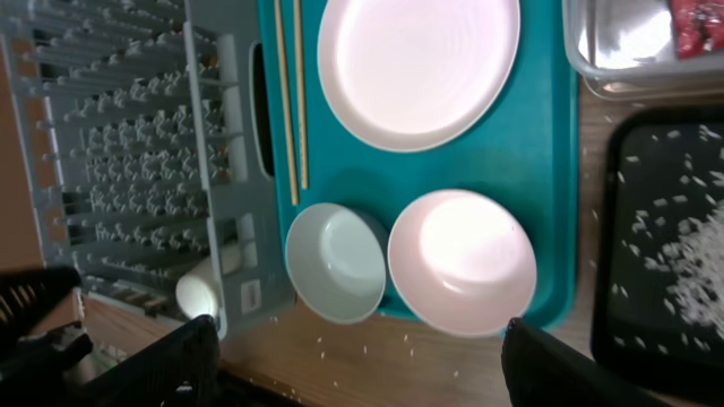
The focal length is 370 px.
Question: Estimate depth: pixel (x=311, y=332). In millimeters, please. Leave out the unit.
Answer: 458

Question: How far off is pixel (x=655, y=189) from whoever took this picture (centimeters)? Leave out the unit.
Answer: 25.7

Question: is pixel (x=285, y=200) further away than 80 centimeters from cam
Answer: nope

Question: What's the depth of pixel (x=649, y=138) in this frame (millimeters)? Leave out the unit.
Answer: 255

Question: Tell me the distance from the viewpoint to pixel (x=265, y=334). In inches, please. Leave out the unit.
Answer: 19.9

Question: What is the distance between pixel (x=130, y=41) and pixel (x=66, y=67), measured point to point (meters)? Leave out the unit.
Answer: 0.191

